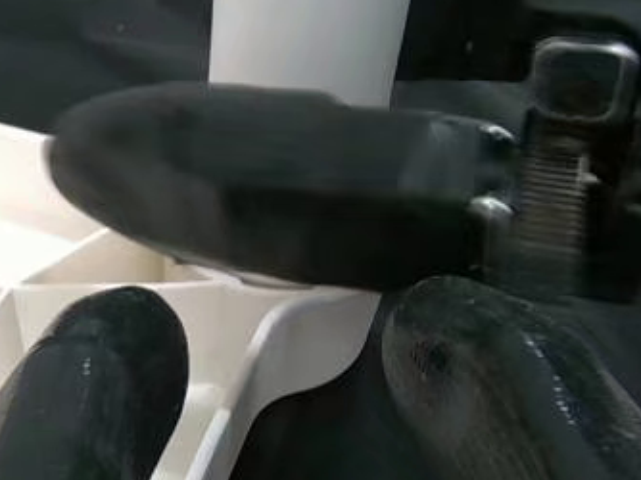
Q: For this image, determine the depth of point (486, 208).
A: Somewhere near 11 centimetres.
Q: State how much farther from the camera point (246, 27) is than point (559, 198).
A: Just about 5 centimetres.
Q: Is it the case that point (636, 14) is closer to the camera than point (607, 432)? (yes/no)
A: no
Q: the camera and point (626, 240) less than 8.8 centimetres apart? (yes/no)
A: no
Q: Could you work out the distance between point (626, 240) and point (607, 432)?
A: My estimate is 5 centimetres.
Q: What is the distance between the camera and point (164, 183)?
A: It's roughly 12 centimetres from the lens.
